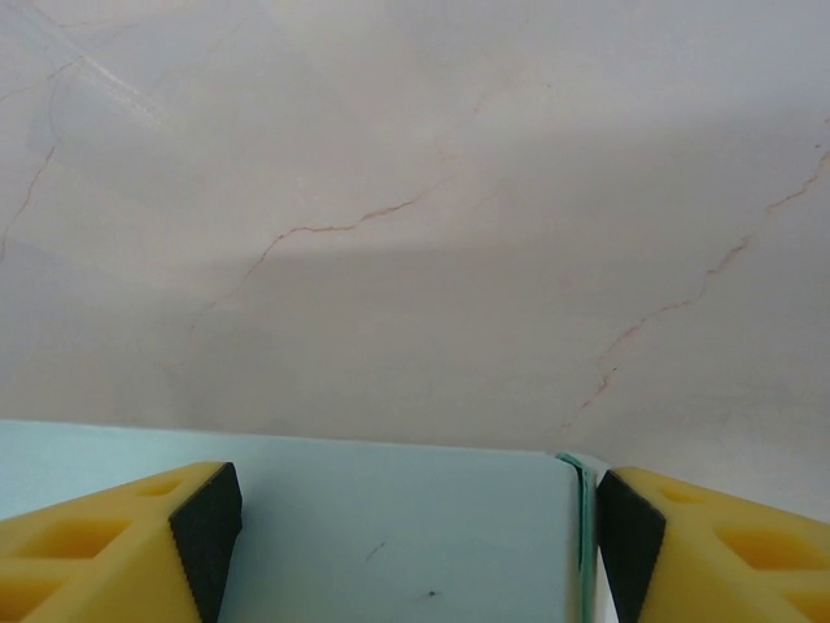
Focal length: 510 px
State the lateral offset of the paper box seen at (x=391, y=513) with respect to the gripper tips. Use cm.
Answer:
0.5 cm to the left
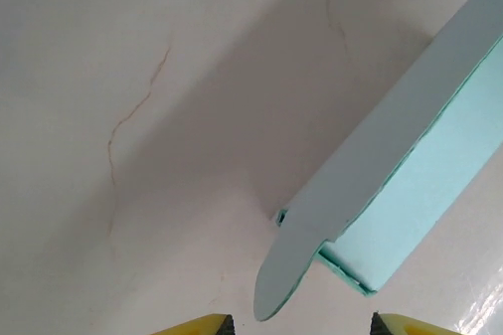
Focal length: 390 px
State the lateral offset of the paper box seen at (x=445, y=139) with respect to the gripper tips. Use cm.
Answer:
4.8 cm to the right
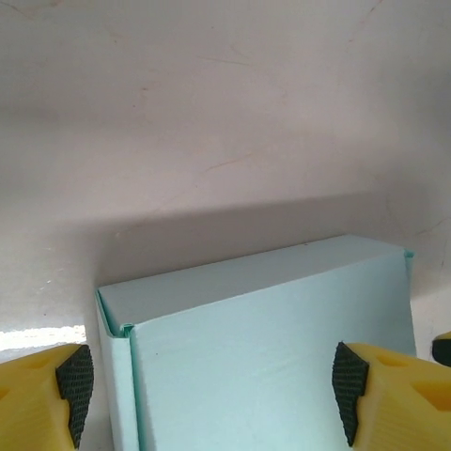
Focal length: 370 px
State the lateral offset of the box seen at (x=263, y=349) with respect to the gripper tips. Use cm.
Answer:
2.1 cm to the right
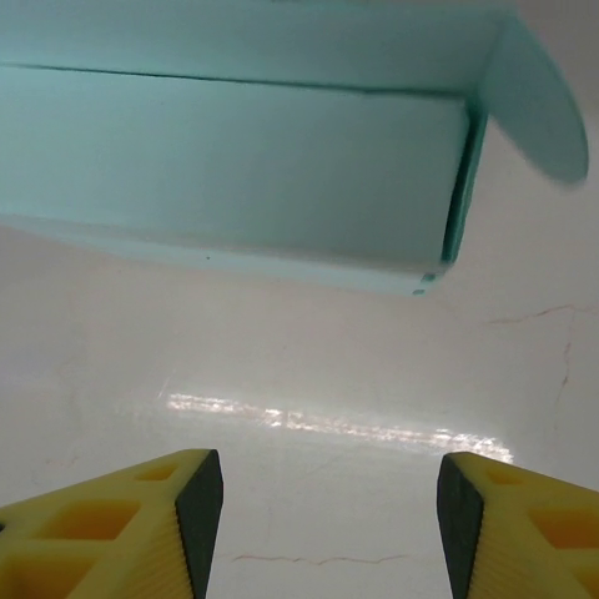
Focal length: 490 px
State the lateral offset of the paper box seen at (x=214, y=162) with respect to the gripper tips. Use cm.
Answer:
2.9 cm to the left
